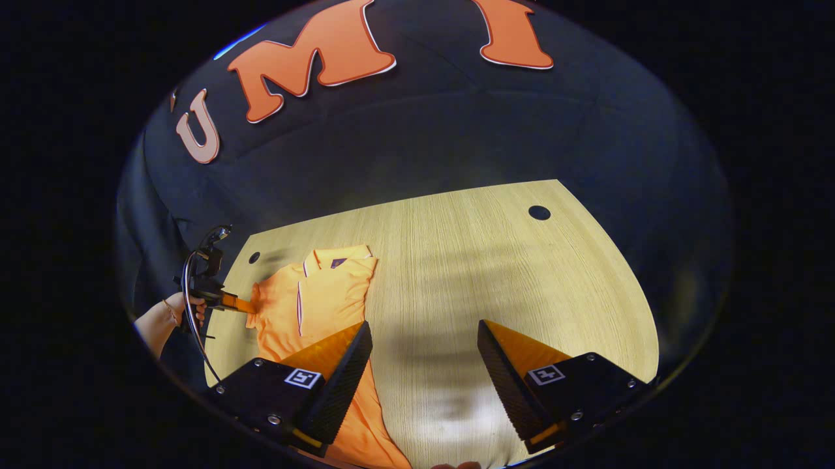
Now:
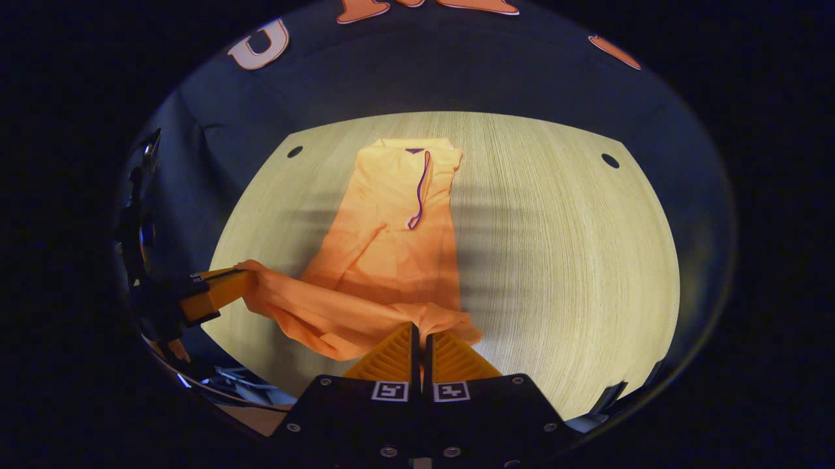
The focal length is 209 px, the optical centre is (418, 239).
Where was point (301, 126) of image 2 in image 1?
[258, 227]
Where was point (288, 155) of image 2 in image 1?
[249, 261]
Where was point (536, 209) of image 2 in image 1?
[443, 305]
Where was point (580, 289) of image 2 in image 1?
hidden
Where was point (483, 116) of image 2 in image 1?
[404, 205]
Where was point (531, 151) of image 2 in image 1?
[445, 236]
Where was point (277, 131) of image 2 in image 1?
[239, 231]
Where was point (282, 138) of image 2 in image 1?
[243, 241]
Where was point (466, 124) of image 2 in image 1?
[386, 219]
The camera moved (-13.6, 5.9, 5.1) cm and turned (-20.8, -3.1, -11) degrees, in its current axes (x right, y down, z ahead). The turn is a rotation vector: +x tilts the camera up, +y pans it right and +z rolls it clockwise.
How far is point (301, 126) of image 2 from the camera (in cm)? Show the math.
Same point in image 1: (258, 227)
Lens distortion: too large to triangulate
Estimated depth ≈ 54.3 cm
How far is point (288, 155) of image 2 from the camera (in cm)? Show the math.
Same point in image 1: (249, 261)
Lens distortion: too large to triangulate
Estimated depth ≈ 49.4 cm
